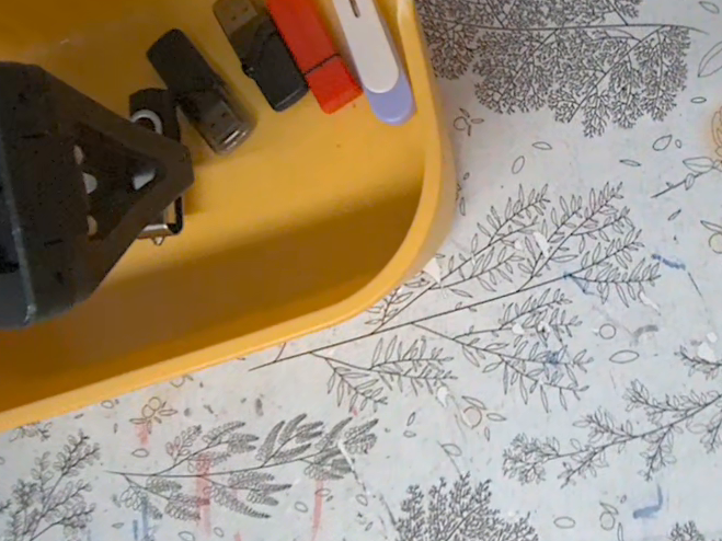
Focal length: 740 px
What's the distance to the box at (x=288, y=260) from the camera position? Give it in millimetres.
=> In camera coordinates, the box at (x=288, y=260) has a depth of 330 millimetres.
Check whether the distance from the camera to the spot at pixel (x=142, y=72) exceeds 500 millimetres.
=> No
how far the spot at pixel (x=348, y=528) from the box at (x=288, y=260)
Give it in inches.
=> Straight-line distance, the spot at pixel (x=348, y=528) to the box at (x=288, y=260): 4.1 inches.
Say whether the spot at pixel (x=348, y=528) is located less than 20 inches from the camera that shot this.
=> Yes
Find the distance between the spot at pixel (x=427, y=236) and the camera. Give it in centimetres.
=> From the viewpoint of this photo, the spot at pixel (x=427, y=236) is 24.9 centimetres away.
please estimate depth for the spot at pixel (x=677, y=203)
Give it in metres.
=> The spot at pixel (x=677, y=203) appears at a camera distance of 0.273 metres.
